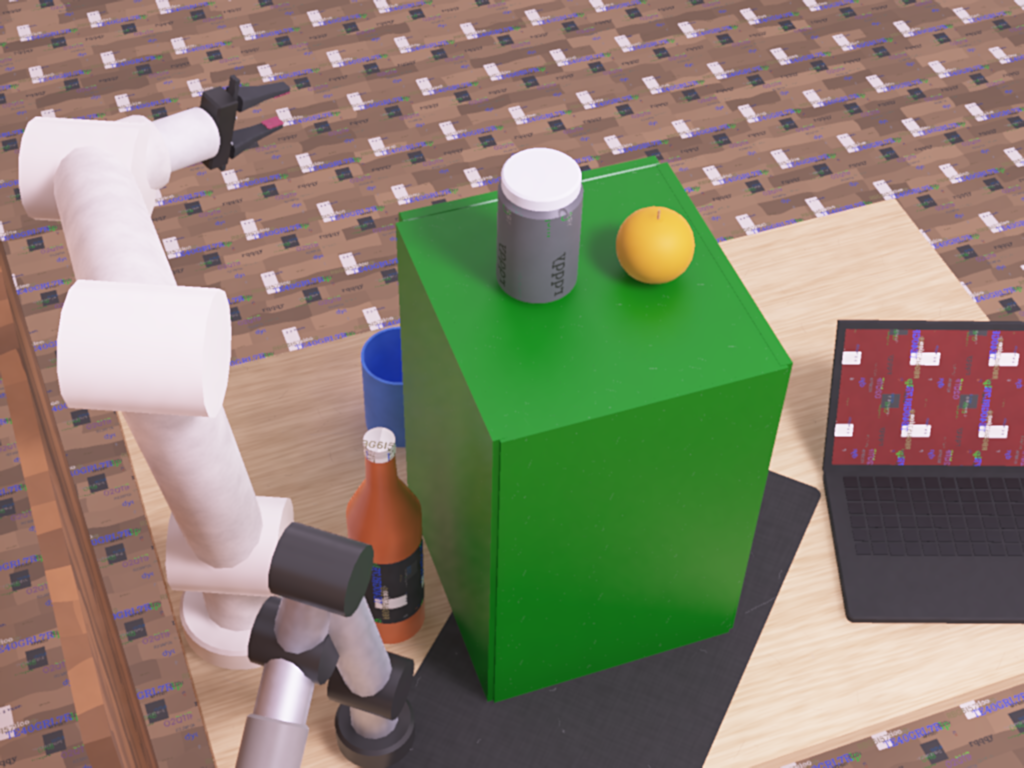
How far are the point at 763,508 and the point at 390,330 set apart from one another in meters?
0.480

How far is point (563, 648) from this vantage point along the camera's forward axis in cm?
165.3

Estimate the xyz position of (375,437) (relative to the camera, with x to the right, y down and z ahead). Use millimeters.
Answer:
(-130, 51, 1532)

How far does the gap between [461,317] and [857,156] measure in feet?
8.063

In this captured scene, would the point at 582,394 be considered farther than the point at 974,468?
No

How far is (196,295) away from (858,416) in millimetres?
902

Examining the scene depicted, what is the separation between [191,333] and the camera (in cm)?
121.1

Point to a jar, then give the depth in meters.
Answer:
(538, 225), 1.392 meters

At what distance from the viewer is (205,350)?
1.217m

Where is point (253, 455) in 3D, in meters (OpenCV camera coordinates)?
(-0.305, 0.084, 1.898)

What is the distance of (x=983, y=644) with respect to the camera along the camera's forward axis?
5.734 ft

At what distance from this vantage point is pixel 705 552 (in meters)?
1.611

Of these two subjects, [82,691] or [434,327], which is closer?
[82,691]

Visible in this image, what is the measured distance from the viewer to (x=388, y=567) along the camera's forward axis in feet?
5.329

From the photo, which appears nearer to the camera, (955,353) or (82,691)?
(82,691)

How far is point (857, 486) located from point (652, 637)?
13.35 inches

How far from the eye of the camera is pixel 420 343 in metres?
1.565

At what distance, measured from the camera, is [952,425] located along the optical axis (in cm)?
186.5
